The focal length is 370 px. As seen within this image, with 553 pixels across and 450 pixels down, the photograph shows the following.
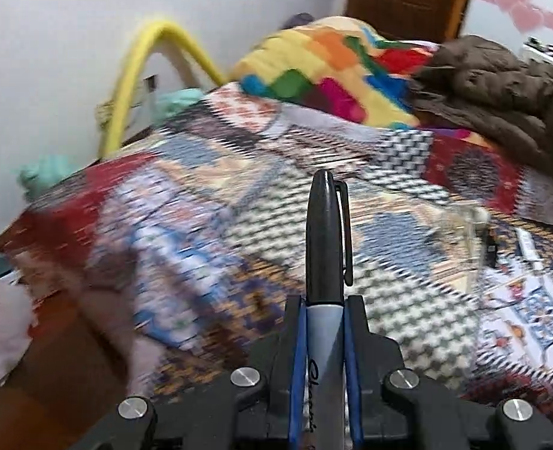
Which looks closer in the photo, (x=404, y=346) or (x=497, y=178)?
(x=404, y=346)

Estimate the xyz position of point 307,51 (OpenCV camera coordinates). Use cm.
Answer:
(7.0, -43.6, 85.3)

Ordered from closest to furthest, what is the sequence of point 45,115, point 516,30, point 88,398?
point 88,398
point 45,115
point 516,30

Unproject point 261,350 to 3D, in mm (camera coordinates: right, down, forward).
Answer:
(-4, 33, 94)

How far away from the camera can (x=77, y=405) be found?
70.3 cm

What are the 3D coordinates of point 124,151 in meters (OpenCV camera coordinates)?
(-0.262, -0.121, 0.580)

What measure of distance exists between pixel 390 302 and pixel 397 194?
231 mm

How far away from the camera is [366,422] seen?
67 mm

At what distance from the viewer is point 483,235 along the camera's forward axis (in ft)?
1.687

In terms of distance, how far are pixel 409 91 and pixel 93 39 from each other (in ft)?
3.290

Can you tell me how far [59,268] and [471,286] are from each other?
59.7cm

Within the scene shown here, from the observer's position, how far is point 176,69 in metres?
1.452

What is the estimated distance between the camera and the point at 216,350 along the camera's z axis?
1.393 feet

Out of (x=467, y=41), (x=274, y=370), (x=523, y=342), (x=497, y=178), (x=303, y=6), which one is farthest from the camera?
(x=303, y=6)

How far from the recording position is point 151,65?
1310 millimetres

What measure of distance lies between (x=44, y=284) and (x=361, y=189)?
577 mm

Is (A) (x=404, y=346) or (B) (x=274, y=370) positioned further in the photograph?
(A) (x=404, y=346)

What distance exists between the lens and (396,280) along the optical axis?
1.472 ft

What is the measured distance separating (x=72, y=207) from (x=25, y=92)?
718 mm

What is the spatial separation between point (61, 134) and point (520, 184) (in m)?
1.309

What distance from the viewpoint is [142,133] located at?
1.403m

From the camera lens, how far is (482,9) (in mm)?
1670

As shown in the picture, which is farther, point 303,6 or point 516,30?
point 303,6
